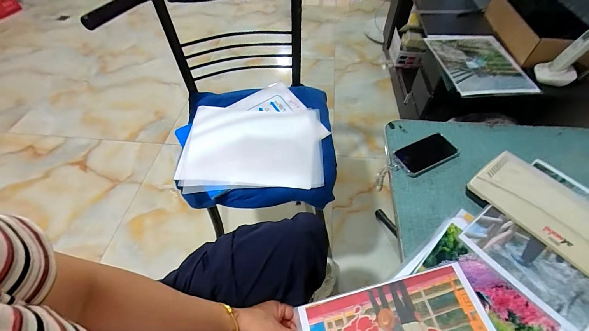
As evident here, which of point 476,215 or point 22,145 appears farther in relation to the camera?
point 22,145

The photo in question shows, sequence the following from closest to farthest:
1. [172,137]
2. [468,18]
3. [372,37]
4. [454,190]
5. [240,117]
1. [454,190]
2. [240,117]
3. [468,18]
4. [172,137]
5. [372,37]

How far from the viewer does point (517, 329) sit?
42.3 cm

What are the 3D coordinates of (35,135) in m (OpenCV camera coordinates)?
(-1.326, -0.156, 1.397)

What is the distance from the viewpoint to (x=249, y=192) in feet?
1.92

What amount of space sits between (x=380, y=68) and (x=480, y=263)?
1.39 m

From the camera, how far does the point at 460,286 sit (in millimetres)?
459

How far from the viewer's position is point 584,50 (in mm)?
639

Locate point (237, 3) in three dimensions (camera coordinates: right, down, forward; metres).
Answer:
(-0.478, -1.369, 2.274)

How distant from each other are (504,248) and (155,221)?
3.532 ft

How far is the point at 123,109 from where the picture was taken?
1506 mm

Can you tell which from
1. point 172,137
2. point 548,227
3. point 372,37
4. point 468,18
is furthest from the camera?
point 372,37

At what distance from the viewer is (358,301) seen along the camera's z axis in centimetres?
45.4

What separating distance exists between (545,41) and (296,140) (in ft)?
2.40

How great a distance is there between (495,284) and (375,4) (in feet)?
7.79

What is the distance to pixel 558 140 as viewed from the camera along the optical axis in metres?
0.66

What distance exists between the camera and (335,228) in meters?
1.02

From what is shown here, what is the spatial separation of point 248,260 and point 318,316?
148 millimetres

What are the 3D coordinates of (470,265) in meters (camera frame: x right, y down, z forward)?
(0.319, 0.181, 0.481)

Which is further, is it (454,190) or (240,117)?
(240,117)

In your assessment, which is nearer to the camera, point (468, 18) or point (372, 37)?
point (468, 18)

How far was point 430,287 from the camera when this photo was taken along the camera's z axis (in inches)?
18.12

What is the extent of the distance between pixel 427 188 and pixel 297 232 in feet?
1.06
